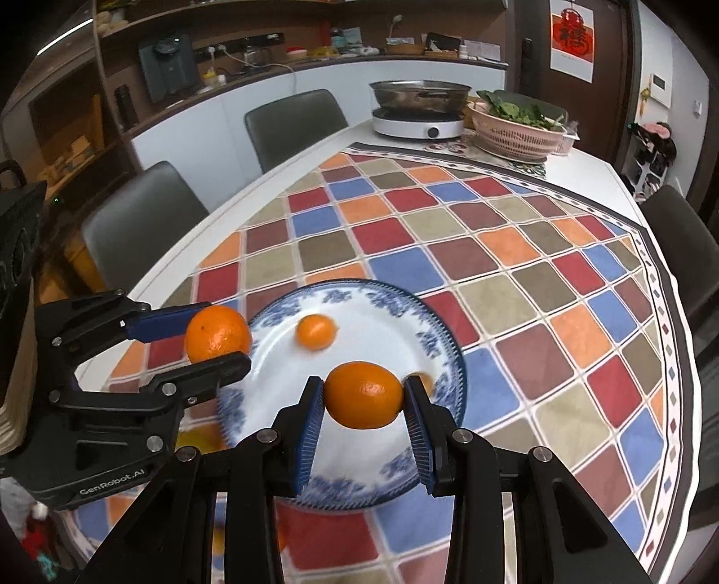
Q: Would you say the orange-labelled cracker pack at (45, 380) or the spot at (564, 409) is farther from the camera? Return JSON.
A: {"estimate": null}
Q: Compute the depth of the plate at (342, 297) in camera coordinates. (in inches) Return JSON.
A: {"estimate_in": 11.0}
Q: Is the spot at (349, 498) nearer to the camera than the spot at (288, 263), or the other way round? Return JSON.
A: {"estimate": "spot at (349, 498)"}
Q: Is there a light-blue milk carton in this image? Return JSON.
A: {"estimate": false}
